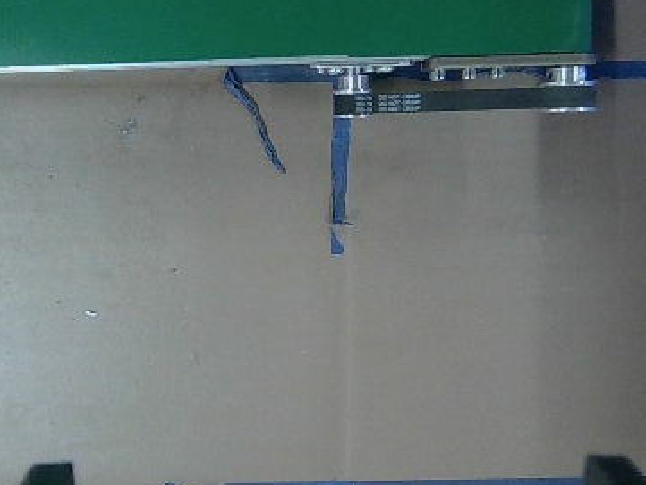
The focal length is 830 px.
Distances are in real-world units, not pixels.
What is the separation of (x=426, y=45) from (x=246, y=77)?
110 millimetres

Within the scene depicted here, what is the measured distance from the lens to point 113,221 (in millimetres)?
458

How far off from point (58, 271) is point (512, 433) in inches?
10.89

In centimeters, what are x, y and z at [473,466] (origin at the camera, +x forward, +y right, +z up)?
(50.0, 8.6, -12.9)

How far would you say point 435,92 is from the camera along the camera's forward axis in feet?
1.32

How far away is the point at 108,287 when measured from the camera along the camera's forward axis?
0.46 metres

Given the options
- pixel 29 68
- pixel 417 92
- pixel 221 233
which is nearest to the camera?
pixel 29 68

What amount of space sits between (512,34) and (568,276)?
15.8 cm

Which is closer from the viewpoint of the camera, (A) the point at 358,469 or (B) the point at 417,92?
(B) the point at 417,92

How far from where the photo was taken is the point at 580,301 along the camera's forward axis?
19.24 inches

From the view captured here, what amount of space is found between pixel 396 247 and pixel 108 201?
0.537ft

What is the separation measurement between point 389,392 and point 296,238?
104 mm

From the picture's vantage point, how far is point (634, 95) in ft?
1.55

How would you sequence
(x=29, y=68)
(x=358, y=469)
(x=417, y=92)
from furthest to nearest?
(x=358, y=469)
(x=417, y=92)
(x=29, y=68)

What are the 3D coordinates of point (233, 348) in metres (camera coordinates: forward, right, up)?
(0.476, -0.051, -0.060)

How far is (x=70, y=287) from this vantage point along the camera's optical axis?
0.46 metres

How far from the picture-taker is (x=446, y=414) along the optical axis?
1.618 ft

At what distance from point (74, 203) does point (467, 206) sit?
0.723ft

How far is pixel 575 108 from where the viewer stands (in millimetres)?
400

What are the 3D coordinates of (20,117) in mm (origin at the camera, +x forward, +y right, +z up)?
(443, -166, 69)

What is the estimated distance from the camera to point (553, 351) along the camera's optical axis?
19.38 inches

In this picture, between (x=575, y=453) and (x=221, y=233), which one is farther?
(x=575, y=453)
